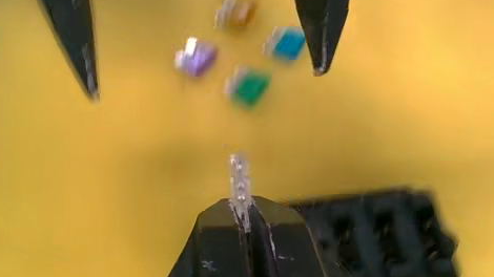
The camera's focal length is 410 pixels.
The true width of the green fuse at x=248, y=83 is 19 millimeters.
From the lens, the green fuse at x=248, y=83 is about 211 millimeters away.
